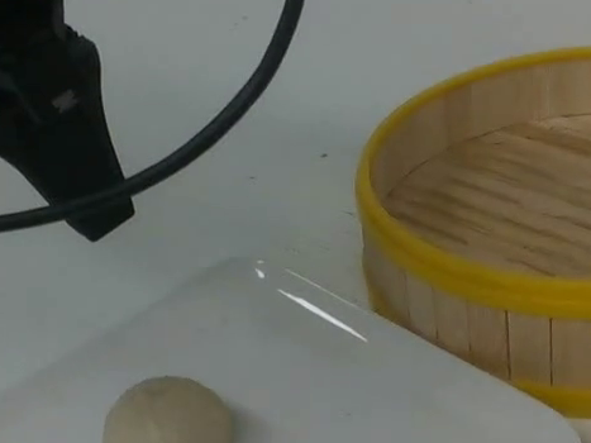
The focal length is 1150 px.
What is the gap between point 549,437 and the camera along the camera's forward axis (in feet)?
1.422

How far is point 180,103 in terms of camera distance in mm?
765

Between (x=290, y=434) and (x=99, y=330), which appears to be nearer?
(x=290, y=434)

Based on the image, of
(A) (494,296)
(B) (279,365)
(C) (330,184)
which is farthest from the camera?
(C) (330,184)

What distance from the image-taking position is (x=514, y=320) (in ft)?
1.495

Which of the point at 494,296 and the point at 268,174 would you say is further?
the point at 268,174

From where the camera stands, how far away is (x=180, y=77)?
80.0 centimetres

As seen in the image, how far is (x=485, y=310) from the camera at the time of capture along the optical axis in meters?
0.462

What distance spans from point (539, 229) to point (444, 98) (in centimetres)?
10.0

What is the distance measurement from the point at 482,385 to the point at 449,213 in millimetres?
120

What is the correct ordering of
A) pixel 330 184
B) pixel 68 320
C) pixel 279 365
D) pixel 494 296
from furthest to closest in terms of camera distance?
pixel 330 184
pixel 68 320
pixel 279 365
pixel 494 296

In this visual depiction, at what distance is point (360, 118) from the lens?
2.333 ft

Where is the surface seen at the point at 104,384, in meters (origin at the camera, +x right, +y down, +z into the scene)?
(-0.088, 0.075, 0.525)

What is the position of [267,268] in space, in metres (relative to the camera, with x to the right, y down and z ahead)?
(-0.014, 0.024, 0.578)

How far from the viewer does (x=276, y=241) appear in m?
0.610

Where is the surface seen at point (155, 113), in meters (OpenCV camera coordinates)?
(-0.092, -0.071, 0.759)

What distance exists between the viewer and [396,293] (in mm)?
505

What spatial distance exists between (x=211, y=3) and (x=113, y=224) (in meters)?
0.480

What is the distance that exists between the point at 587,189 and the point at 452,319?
12.8 cm

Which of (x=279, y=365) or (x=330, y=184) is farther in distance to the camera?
(x=330, y=184)

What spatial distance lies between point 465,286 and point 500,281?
17 millimetres

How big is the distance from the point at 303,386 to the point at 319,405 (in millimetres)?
16

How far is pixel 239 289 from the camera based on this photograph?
0.572 m
